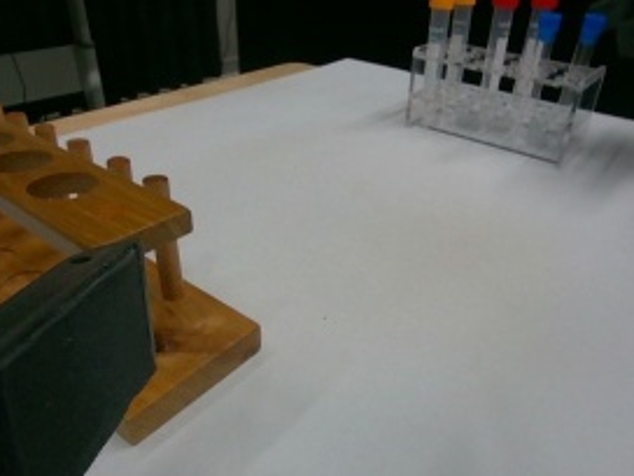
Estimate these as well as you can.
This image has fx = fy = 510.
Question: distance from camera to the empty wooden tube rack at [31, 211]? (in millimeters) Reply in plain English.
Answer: In camera coordinates, the empty wooden tube rack at [31, 211] has a depth of 163 mm.

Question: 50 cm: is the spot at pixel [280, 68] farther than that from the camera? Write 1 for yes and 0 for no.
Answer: 1

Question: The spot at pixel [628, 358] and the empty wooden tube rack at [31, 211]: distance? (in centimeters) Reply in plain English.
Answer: distance from the spot at pixel [628, 358] to the empty wooden tube rack at [31, 211] is roughly 25.4 cm

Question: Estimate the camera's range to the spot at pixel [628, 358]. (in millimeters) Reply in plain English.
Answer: The distance between the lens and the spot at pixel [628, 358] is 229 mm.

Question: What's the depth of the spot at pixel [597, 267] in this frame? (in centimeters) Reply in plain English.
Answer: The z-distance from the camera to the spot at pixel [597, 267] is 29.4 cm.

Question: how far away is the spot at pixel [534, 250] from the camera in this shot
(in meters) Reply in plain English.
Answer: From the lens, the spot at pixel [534, 250] is about 0.309 m away.

